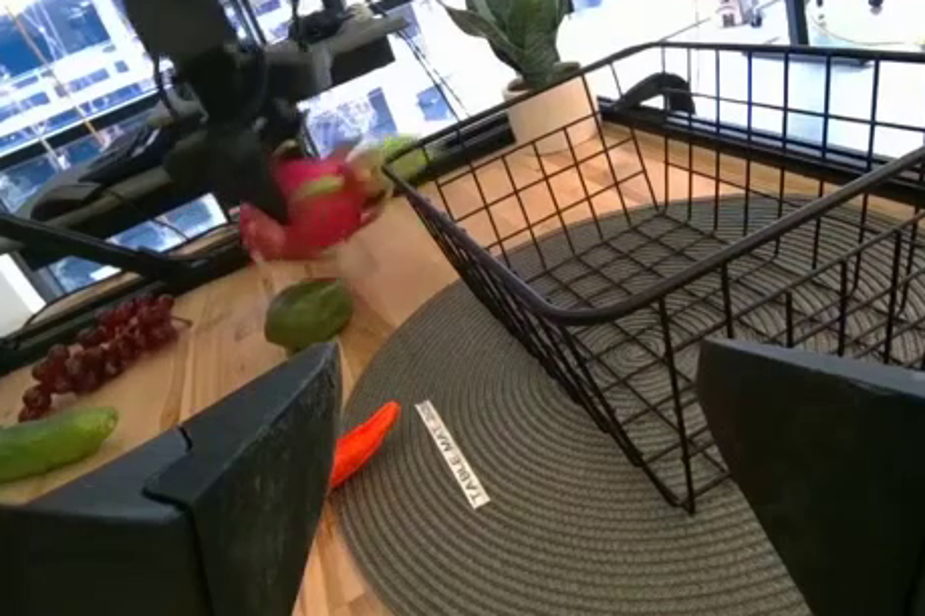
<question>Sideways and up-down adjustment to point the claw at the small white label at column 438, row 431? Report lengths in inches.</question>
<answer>Left by 1.0 in; down by 6.9 in.</answer>
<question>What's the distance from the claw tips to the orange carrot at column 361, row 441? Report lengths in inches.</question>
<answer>11.0 in.</answer>
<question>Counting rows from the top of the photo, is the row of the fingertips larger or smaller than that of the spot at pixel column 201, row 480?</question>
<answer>Smaller.</answer>
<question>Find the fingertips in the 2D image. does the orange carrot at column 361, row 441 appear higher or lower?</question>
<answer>Lower.</answer>
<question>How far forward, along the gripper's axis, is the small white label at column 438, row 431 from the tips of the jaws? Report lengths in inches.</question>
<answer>8.7 in.</answer>
